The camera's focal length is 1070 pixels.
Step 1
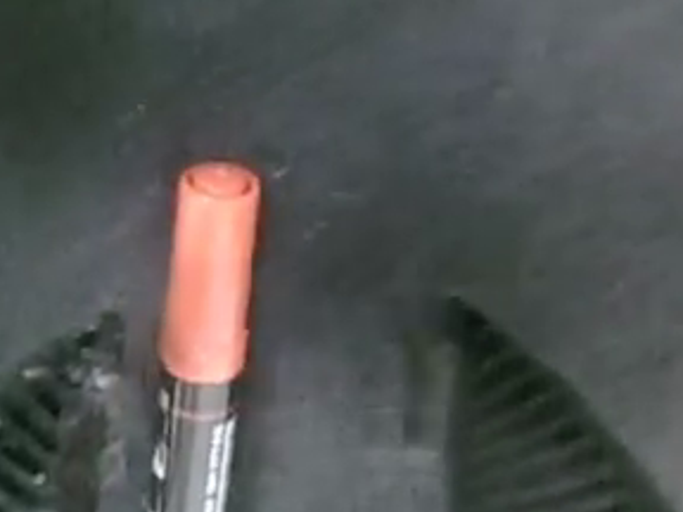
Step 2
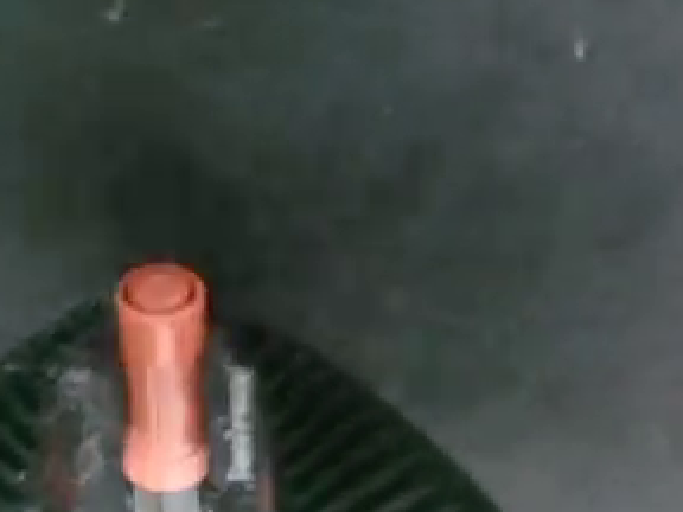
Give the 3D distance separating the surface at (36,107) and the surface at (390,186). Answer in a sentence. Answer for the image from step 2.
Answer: The actual distance between the surface at (36,107) and the surface at (390,186) is close to 3.9 centimetres.
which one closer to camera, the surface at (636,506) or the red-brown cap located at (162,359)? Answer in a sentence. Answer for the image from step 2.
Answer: For the surface at (636,506) versus the red-brown cap located at (162,359), closer to the camera is the red-brown cap located at (162,359).
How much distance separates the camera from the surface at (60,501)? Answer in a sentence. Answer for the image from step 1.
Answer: The range from the camera to the surface at (60,501) is 10.1 centimetres.
